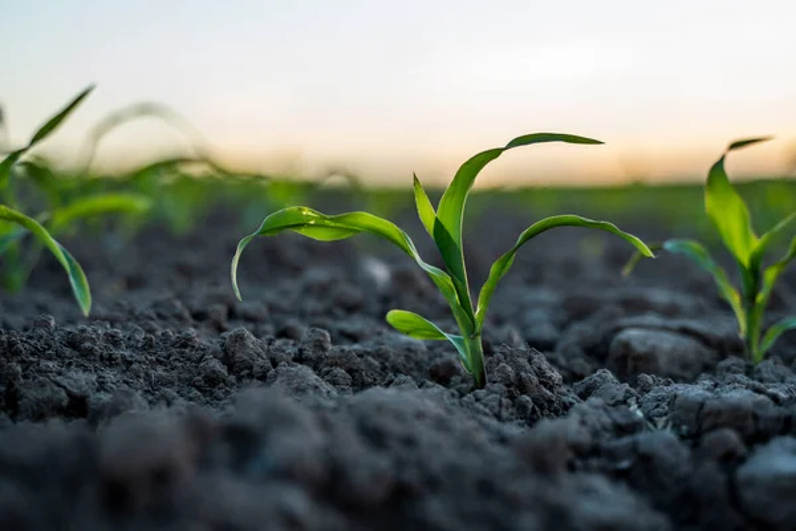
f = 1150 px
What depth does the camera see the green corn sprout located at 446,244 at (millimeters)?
548 mm.
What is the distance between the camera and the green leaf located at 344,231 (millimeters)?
Somewhere near 558 mm.
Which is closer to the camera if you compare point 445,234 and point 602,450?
Point 602,450, by the look of it.
